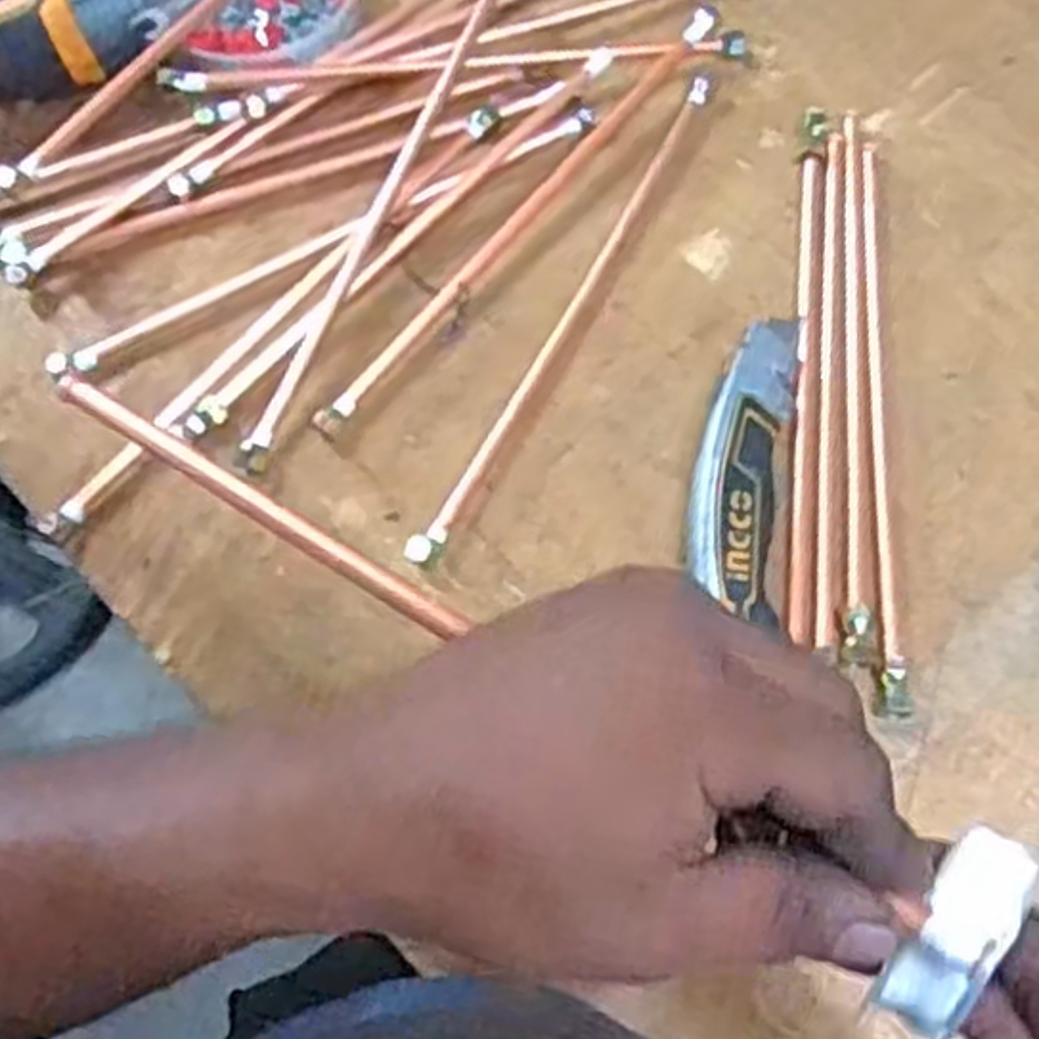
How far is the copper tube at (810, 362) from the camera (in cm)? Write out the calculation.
Edge pixels: (810, 146), (800, 645)
Real size ≈ 24.4 cm
Size in pixels = √((810 − 800)² + (645 − 146)²) = 499 px
Focal length ≈ 1260 px
Distance = focal length × real size / size in pixels = 1260 × 24.4 / 499 = 61.6 cm
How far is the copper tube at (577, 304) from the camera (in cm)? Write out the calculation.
Edge pixels: (711, 88), (415, 565)
Real size ≈ 28.2 cm
Size in pixels = √((711 − 415)² + (565 − 88)²) = 561 px
Distance = focal length × real size / size in pixels = 1260 × 28.2 / 561 = 63.3 cm
